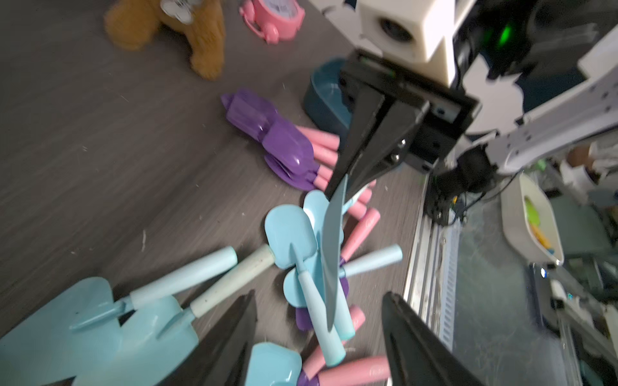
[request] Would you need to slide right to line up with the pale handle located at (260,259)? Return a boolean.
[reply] False
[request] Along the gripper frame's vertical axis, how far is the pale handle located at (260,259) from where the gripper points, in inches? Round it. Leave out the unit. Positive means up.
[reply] -4
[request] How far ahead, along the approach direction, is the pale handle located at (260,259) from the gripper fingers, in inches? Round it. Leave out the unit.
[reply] 5
